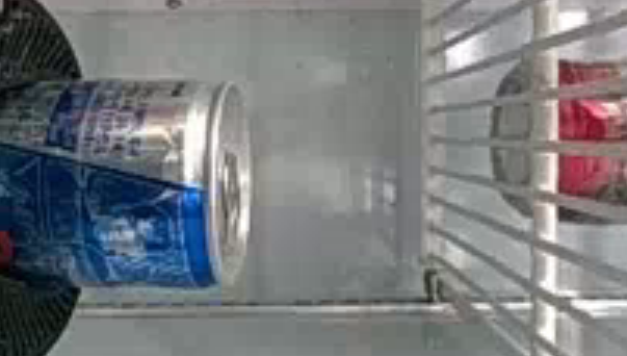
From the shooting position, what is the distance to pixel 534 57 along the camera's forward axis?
0.782 feet

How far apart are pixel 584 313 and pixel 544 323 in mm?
31

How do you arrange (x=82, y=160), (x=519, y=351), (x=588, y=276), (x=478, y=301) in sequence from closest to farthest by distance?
(x=82, y=160), (x=519, y=351), (x=478, y=301), (x=588, y=276)

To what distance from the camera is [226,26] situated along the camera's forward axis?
1.318ft

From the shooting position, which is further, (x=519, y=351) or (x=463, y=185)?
(x=463, y=185)

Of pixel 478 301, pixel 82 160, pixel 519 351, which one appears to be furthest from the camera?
pixel 478 301

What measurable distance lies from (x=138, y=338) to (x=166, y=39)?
17.5 cm

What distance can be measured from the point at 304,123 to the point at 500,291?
0.506 ft

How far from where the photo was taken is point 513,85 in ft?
0.89

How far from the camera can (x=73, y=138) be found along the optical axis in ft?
0.51

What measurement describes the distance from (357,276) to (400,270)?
0.03 metres

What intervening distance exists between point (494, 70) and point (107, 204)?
30.4 centimetres

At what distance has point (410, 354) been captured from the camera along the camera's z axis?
315 millimetres

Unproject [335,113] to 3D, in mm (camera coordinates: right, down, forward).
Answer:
(13, -38, 409)

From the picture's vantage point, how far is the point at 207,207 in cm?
15.7

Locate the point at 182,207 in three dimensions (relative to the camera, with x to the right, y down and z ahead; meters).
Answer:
(-0.030, 0.007, 0.156)

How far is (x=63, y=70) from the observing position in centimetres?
17.8

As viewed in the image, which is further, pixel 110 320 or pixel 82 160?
pixel 110 320

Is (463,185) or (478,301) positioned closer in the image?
(478,301)

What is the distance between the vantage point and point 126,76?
15.85 inches

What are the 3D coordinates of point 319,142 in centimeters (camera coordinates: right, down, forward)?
(0.3, -2.2, 40.9)

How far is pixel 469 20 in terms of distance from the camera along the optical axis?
40.3cm

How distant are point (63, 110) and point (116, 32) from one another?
0.26 m
